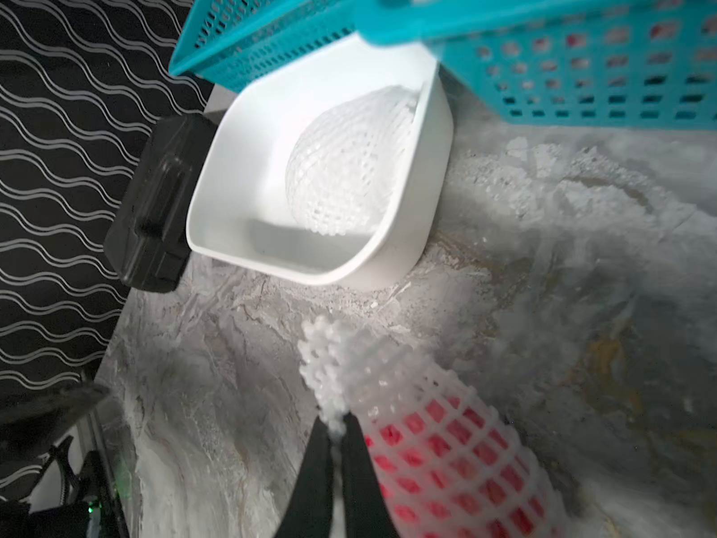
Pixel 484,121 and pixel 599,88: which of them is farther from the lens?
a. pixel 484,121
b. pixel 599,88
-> a
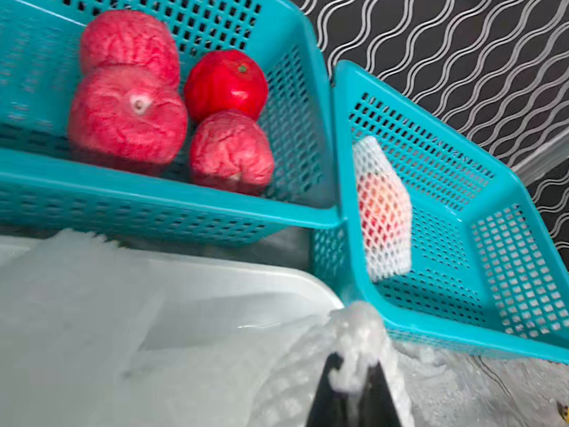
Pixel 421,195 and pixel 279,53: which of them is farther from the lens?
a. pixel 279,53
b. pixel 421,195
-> b
